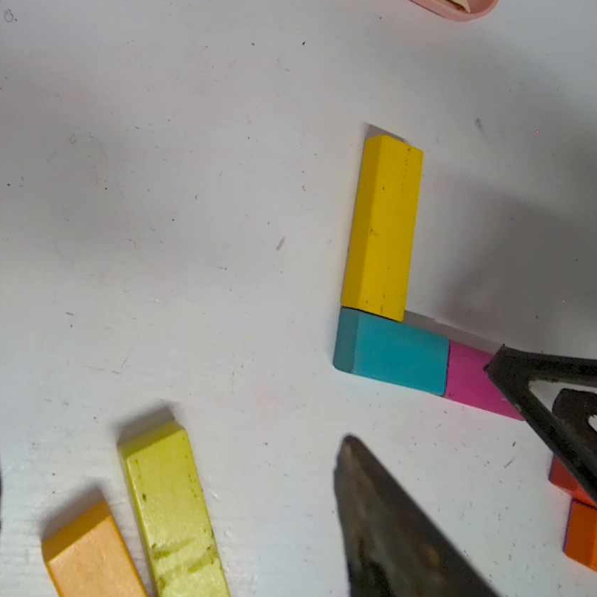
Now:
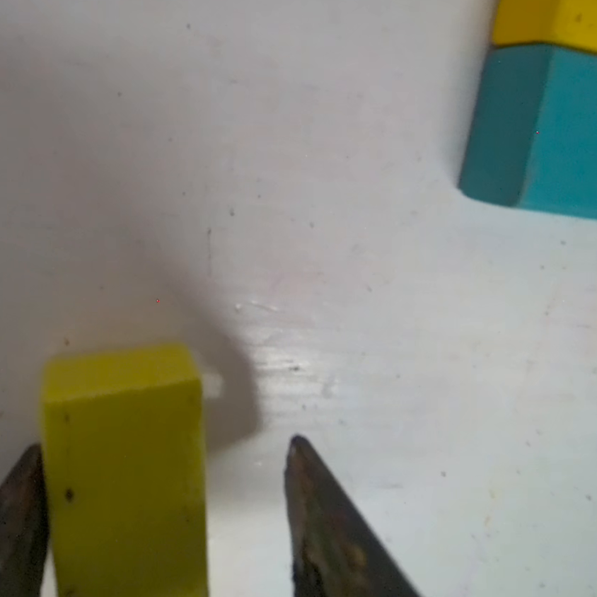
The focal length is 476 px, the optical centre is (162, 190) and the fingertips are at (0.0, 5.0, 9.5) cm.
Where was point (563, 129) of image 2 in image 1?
[365, 342]
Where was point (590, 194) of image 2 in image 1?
[379, 370]
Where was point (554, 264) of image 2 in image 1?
[375, 404]
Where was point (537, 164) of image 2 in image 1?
[358, 357]
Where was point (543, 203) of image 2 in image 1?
[364, 373]
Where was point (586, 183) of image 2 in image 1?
[377, 365]
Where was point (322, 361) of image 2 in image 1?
[277, 441]
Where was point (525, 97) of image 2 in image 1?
[351, 328]
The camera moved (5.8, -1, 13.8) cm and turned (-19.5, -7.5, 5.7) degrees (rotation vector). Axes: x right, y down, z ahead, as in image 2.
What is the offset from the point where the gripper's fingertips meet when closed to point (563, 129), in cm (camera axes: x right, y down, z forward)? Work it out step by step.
Match in image 1: (365, 342)
Lens distortion: small
Without the rotation = (365, 342) rotated by (19.5, 7.5, -5.7) degrees = (440, 155)
Disparity in x = 440 - 563 = -123 px
Pixels from centre = 440 - 162 = 278 px
Depth = (focal length * move right - pixels from centre * move ahead) / disparity = (476 * 5.8 - 278 * 13.8) / (-123) = (2760.8 - 3836.4) / (-123) = -1075.6 / (-123) = 8.7 cm
Right of the camera = (x - centre x) * depth / focal length = (563 - 162) * 8.7 / 476 = 7.3 cm
Down from the camera = (y - centre y) * depth / focal length = (129 - 190) * 8.7 / 476 = -1.1 cm
From the fingertips = (right, down, depth) - fingertips = (7.3, -1.1, 8.7) - (0.0, 5.0, 9.5) = (7.3, -6.1, -0.8) cm
Is that point where the fingertips would close? no
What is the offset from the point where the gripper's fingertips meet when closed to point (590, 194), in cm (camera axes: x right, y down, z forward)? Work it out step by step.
Match in image 1: (379, 370)
Lens distortion: small
Without the rotation = (379, 370) rotated by (19.5, 7.5, -5.7) degrees = (453, 181)
Disparity in x = 453 - 590 = -137 px
Pixels from centre = 453 - 162 = 291 px
Depth = (focal length * move right - pixels from centre * move ahead) / disparity = (476 * 5.8 - 291 * 13.8) / (-137) = (2760.8 - 4015.8) / (-137) = -1255 / (-137) = 9.2 cm
Right of the camera = (x - centre x) * depth / focal length = (590 - 162) * 9.2 / 476 = 8.3 cm
Down from the camera = (y - centre y) * depth / focal length = (194 - 190) * 9.2 / 476 = 0.1 cm
From the fingertips = (right, down, depth) - fingertips = (8.3, 0.1, 9.2) - (0.0, 5.0, 9.5) = (8.3, -4.9, -0.3) cm
Is that point where the fingertips would close? no
